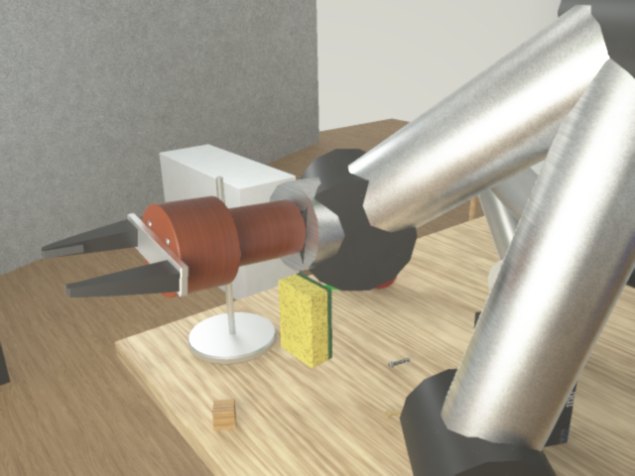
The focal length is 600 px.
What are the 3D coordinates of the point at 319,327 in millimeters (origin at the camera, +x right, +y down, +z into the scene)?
(3, 109, 730)

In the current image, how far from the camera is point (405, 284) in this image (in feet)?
3.71

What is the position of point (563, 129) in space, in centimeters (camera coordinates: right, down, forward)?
(16.3, -7.2, 40.2)

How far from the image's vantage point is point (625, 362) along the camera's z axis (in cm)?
88.0

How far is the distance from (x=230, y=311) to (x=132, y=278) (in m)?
0.52

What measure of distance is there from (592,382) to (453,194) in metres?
0.51

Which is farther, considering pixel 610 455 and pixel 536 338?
pixel 610 455

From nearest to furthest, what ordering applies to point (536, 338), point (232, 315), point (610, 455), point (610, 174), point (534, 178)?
point (610, 174), point (536, 338), point (610, 455), point (534, 178), point (232, 315)

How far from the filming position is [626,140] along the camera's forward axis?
1.203 ft

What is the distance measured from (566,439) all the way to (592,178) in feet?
1.50

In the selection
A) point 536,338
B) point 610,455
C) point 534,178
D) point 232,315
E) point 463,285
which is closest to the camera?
point 536,338

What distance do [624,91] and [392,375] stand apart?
580 mm

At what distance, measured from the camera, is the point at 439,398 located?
20.01 inches

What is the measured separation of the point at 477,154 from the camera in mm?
444

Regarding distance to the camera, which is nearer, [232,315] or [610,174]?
[610,174]

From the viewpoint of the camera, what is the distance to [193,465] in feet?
6.19

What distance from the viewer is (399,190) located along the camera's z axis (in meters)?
0.49

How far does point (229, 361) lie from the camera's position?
89.2 cm

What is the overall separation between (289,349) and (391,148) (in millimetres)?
361

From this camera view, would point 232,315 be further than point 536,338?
Yes

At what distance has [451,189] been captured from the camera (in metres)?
0.47

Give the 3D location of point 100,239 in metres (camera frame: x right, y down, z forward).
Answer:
(-0.168, 0.001, 0.468)

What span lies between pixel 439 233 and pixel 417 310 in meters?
0.37
